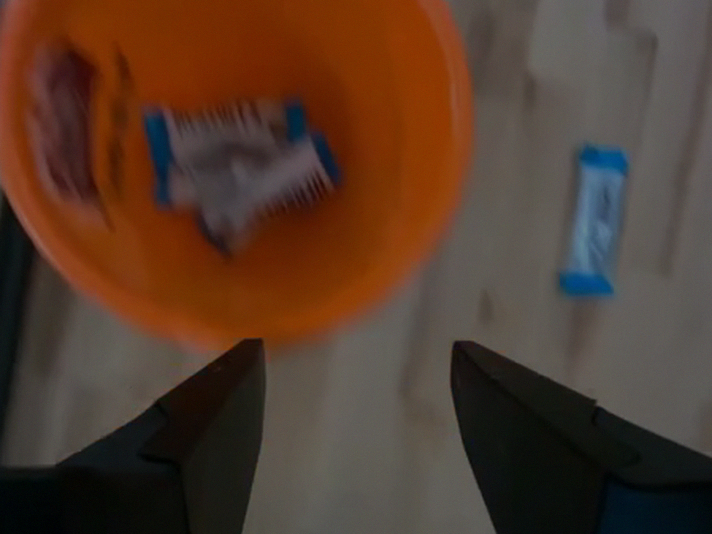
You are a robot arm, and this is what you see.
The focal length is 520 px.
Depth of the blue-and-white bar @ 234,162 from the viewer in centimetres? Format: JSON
{"value_cm": 28.0}

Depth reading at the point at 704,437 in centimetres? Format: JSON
{"value_cm": 37.8}

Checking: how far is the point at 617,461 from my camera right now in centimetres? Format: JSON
{"value_cm": 6.3}

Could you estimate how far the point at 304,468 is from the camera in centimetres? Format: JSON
{"value_cm": 32.1}

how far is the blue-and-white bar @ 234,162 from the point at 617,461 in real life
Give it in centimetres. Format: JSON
{"value_cm": 25.2}

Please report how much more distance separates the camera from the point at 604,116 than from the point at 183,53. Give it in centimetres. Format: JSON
{"value_cm": 10.1}

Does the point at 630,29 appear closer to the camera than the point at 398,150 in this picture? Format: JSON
{"value": false}

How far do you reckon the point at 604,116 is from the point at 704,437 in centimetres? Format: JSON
{"value_cm": 23.6}

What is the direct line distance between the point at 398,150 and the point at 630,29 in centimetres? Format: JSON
{"value_cm": 22.8}

